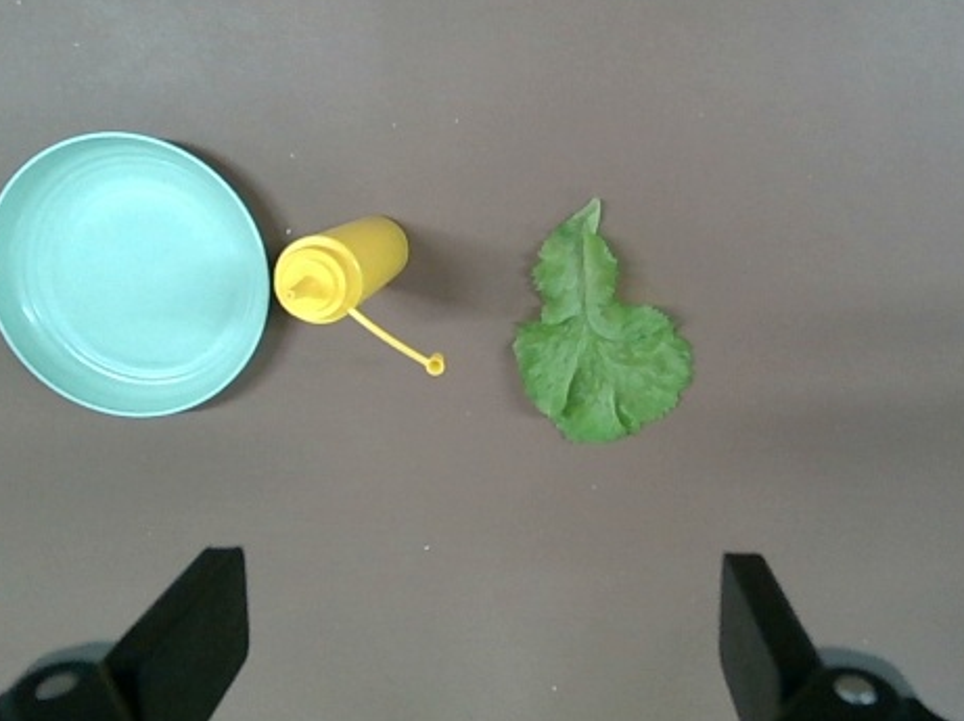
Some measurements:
For the longest reach from an image edge to the mint-green plate @ x=124, y=253, should the arm enter from the left or right edge?
A: right B: left
Answer: A: right
Should someone behind the camera, looking the same way, grab the mint-green plate @ x=124, y=253 with their right or left hand if they want to reach across their body?
A: left B: right
Answer: B: right
